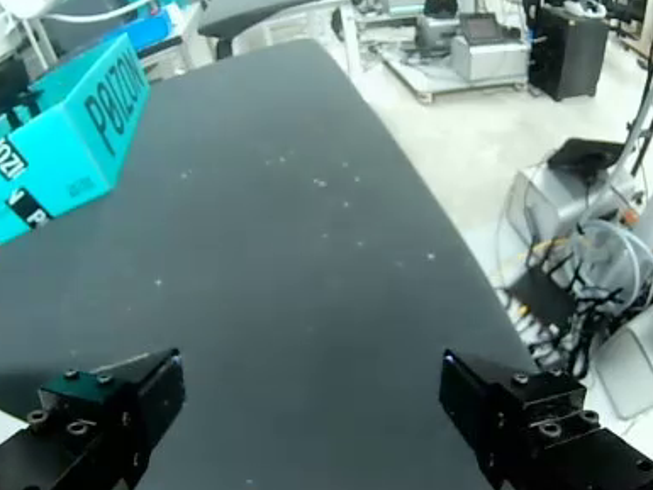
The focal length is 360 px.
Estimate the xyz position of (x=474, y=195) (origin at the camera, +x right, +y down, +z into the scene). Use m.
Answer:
(0.584, -0.189, 1.326)

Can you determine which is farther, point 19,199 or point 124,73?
point 124,73

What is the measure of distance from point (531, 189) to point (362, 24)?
265.3cm

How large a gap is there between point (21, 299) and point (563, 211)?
3.878ft

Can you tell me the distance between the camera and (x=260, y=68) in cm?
65.1

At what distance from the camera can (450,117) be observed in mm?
1690

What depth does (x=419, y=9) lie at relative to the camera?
2.66 m

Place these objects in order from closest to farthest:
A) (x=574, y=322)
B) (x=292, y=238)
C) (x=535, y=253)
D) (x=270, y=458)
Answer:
1. (x=270, y=458)
2. (x=292, y=238)
3. (x=574, y=322)
4. (x=535, y=253)

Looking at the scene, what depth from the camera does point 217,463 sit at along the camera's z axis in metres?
0.21

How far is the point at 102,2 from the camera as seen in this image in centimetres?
116.1

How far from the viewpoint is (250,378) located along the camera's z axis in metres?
0.26

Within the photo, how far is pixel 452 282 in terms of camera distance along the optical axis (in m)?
0.28

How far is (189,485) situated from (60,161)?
437 millimetres

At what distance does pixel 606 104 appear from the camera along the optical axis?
1664mm

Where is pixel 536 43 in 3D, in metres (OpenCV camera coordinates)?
(1.291, -1.198, 1.643)

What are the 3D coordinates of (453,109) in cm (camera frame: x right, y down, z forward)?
(68.6, -71.7, 173.8)

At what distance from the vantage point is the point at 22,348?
0.974ft

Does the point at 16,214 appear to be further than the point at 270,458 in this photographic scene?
Yes

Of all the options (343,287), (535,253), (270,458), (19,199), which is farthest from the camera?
(535,253)

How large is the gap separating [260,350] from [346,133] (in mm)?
294

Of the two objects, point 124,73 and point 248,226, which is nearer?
point 248,226

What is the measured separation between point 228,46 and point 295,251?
4.117ft

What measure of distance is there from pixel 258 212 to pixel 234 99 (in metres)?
0.30
